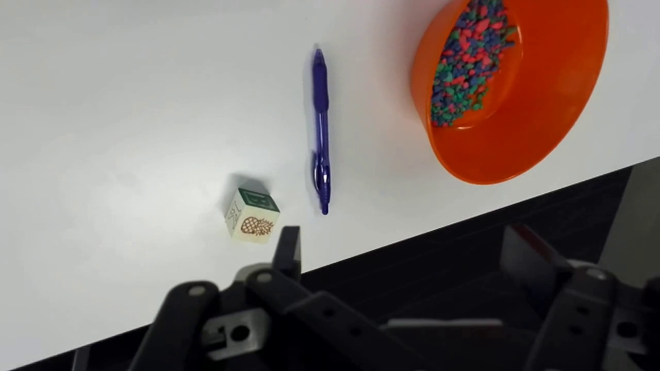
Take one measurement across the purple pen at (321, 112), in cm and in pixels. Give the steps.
True span: about 13.8 cm
Edge pixels: (321, 50), (321, 212)
Span in pixels = 212 - 50 = 162 px
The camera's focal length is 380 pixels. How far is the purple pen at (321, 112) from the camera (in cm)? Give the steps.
Depth = focal length * true span / span in pixels = 380 * 13.8 / 162 = 32.4 cm
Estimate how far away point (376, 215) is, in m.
0.379
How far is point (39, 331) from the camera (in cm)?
29.2
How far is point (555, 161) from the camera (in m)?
0.454
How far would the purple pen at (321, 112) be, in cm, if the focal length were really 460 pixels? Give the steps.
Depth = focal length * true span / span in pixels = 460 * 13.8 / 162 = 39.2 cm
